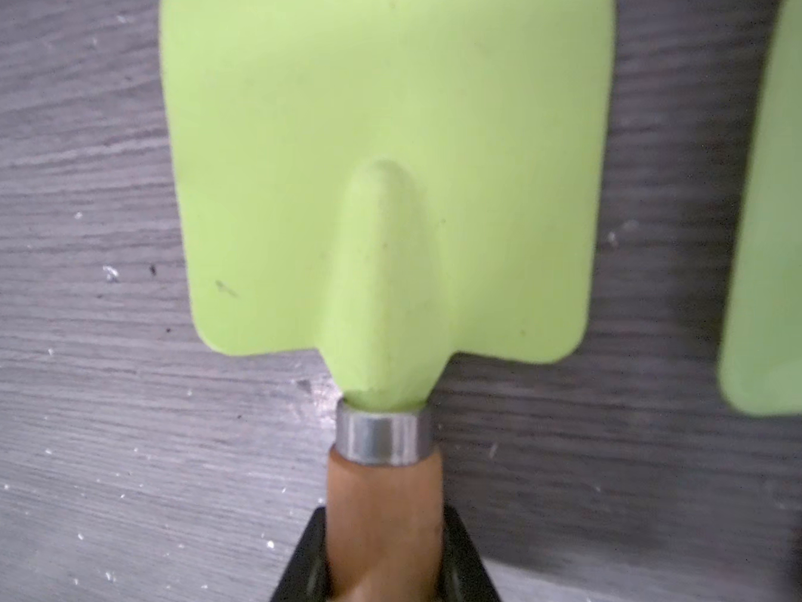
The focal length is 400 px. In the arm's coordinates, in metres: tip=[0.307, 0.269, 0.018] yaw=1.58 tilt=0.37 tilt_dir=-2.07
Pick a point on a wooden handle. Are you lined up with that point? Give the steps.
Wooden handle: at (383, 501)
Going straight down, the gripper lands at: (391, 525)
Error right in the picture ≈ 0.004 m
Error up in the picture ≈ 0.024 m
Picture right, in the arm's axes = (cos(yaw), sin(yaw)) = (cos(1.58), sin(1.58)) = (-0.009, 1.000)
Picture up, in the arm's axes = (-sin(yaw), cos(yaw)) = (-1.000, -0.009)
Move = error right * picture right + error up * picture up = 0.004 * (-0.009, 1.000) + 0.024 * (-1.000, -0.009) = (-0.024, 0.004) m
New position = tip + move = (0.307, 0.269) + (-0.024, 0.004) = (0.283, 0.273) m
Distance to move = sqrt((-0.024)^2 + 0.004^2) = 0.024 m
Lined up (within 0.02 m)? 0.024 >= 0.02, so no
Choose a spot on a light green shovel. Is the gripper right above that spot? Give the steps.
Light green shovel: at (388, 76)
Going straight down, the gripper lands at: (391, 525)
Error right in the picture ≈ 0.000 m
Error up in the picture ≈ 0.090 m
Picture right, in the arm's axes = (cos(yaw), sin(yaw)) = (cos(1.58), sin(1.58)) = (-0.009, 1.000)
Picture up, in the arm's axes = (-sin(yaw), cos(yaw)) = (-1.000, -0.009)
Move = error right * picture right + error up * picture up = 0.000 * (-0.009, 1.000) + 0.090 * (-1.000, -0.009) = (-0.090, -0.001) m
New position = tip + move = (0.307, 0.269) + (-0.090, -0.001) = (0.217, 0.268) m
Distance to move = sqrt((-0.090)^2 + (-0.001)^2) = 0.090 m
Lined up (within 0.02 m)? 0.090 >= 0.02, so no
